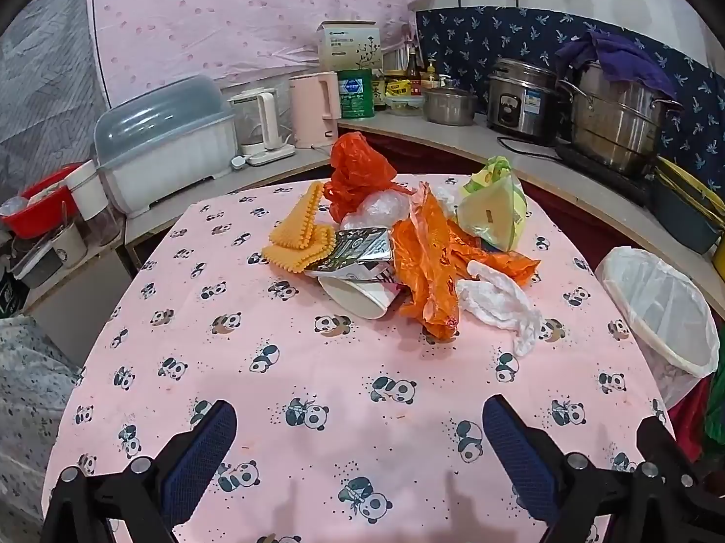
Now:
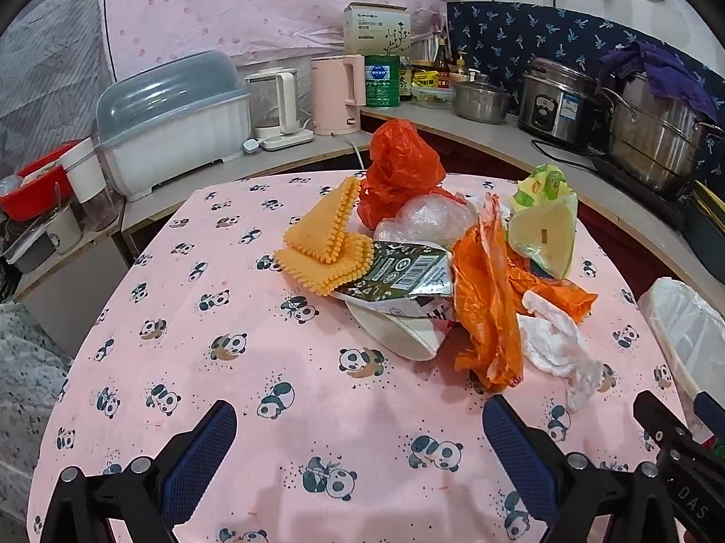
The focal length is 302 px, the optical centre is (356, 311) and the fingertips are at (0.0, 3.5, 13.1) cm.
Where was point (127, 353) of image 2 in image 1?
[139, 339]
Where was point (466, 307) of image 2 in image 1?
[402, 266]
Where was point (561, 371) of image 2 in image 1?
[506, 324]
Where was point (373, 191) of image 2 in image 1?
[335, 191]
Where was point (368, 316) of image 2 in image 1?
[335, 288]
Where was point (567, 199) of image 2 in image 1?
[504, 182]
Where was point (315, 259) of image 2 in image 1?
[292, 248]
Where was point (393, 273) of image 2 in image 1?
[350, 250]
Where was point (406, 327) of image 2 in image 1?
[361, 289]
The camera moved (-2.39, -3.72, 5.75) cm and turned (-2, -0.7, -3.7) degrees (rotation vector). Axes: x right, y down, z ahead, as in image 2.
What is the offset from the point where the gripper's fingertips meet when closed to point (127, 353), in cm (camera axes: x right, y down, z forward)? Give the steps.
Same point in image 1: (139, 339)
Lens distortion: too large to triangulate
Estimated depth ≈ 24.1 cm
Right of the camera ≈ -23.6 cm
Down from the camera ≈ 4.4 cm
From the fingertips = (right, down, depth) - fingertips = (-23.6, 4.4, 24.1) - (0.0, 3.5, 13.1) = (-23.6, 0.9, 11.0) cm
Between the fingers? no
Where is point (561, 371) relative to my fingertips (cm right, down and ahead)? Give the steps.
Same point in image 1: (506, 324)
Lens distortion: too large to triangulate
Estimated depth ≈ 20.4 cm
Right of the camera ≈ 16.8 cm
Down from the camera ≈ 5.0 cm
From the fingertips = (right, down, depth) - fingertips = (16.8, 5.0, 20.4) - (0.0, 3.5, 13.1) = (16.8, 1.5, 7.3) cm
Between the fingers? no
